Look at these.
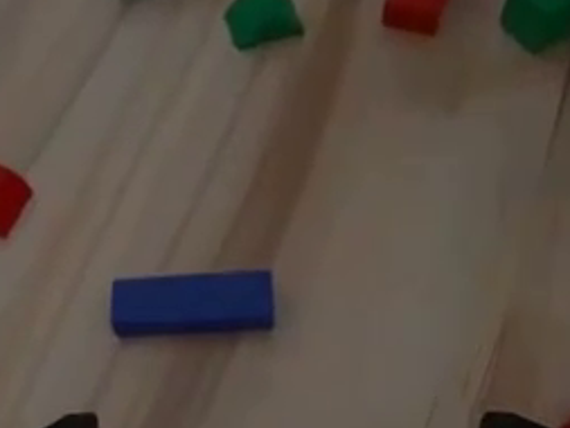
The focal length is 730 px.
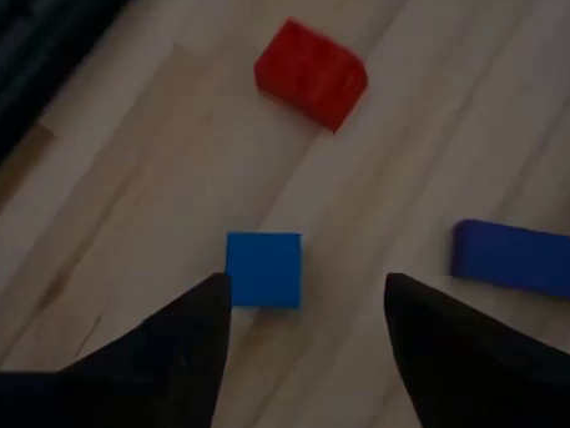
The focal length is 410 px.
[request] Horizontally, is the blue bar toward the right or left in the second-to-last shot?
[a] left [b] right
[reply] [a] left
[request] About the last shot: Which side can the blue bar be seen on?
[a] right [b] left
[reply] [a] right
